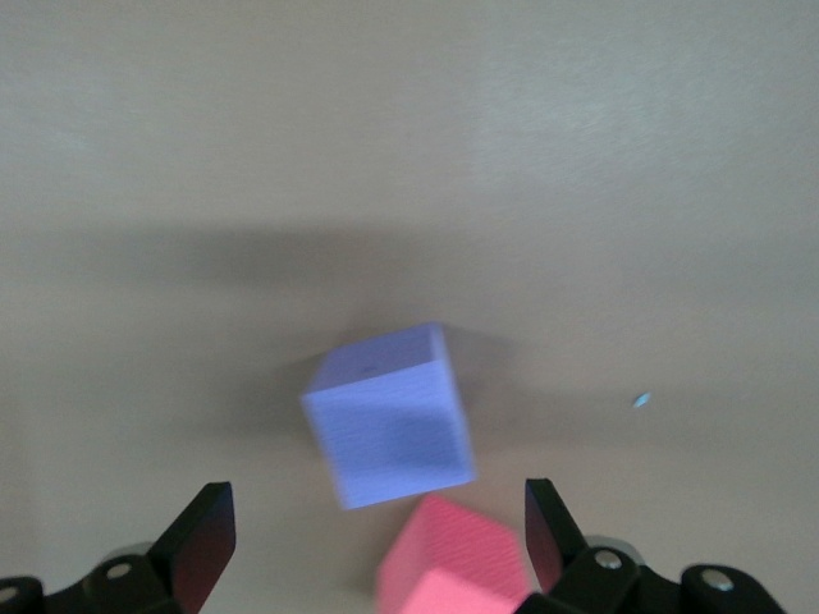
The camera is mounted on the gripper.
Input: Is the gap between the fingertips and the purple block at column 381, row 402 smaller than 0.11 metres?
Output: Yes
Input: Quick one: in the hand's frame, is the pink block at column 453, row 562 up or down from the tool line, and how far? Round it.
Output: 8 centimetres down
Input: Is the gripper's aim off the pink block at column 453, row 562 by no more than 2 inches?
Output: No
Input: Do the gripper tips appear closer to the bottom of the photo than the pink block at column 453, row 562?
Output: No
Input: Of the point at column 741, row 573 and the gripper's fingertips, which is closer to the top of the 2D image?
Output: The gripper's fingertips
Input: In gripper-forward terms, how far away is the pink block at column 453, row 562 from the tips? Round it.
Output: 8 centimetres
